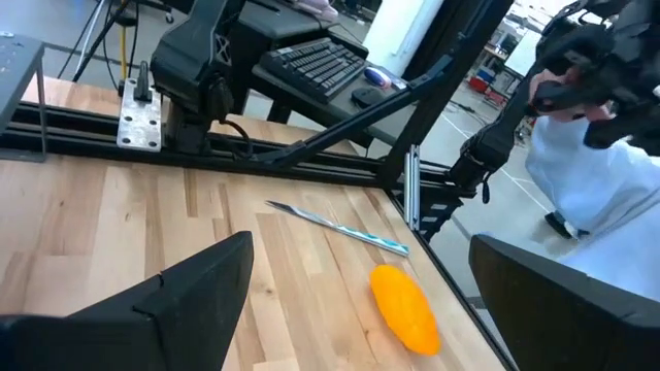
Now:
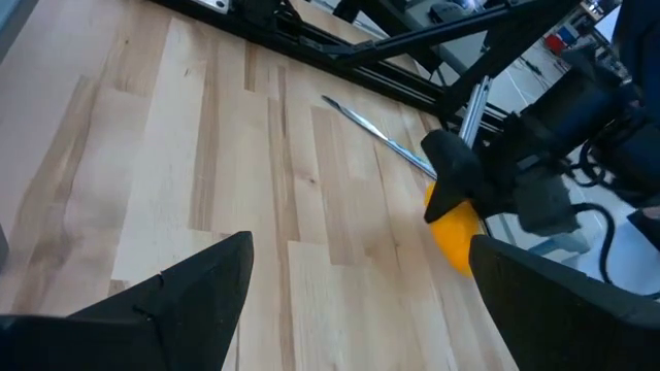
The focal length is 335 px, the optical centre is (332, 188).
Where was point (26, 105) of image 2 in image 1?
out of view
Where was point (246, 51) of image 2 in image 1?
[185, 178]
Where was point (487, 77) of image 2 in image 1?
[413, 146]
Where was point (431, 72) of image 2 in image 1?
[367, 148]
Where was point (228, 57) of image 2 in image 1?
[168, 189]
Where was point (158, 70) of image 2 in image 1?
[97, 223]
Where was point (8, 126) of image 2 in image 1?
out of view
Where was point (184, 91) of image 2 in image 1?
[125, 237]
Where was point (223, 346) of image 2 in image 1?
on the gripper
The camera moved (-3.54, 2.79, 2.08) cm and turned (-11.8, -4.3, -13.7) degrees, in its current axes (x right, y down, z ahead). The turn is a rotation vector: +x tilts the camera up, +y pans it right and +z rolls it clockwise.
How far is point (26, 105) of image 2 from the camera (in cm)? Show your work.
In image 1: out of view, so can't triangulate
Depth ~ 24.8 cm
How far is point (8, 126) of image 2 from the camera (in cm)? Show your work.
In image 1: out of view, so can't triangulate
Depth ~ 23.4 cm
